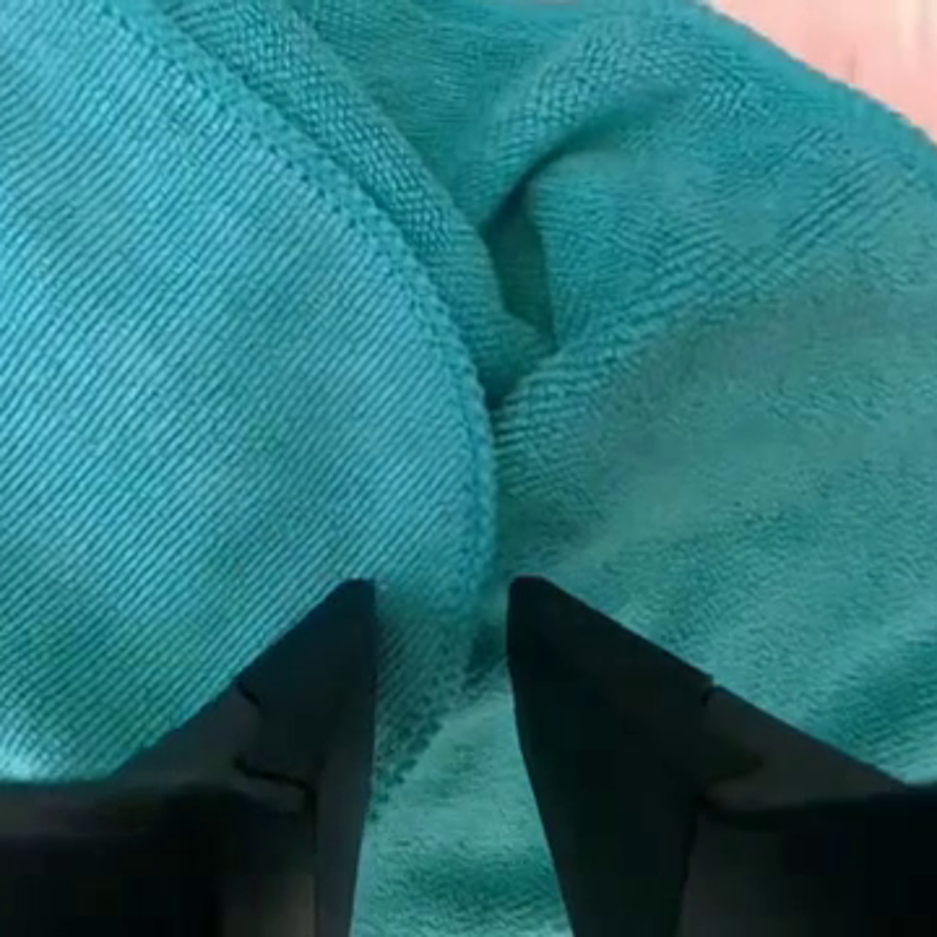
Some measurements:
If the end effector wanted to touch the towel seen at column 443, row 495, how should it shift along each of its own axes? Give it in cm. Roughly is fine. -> left by 0 cm, up by 2 cm and back by 0 cm
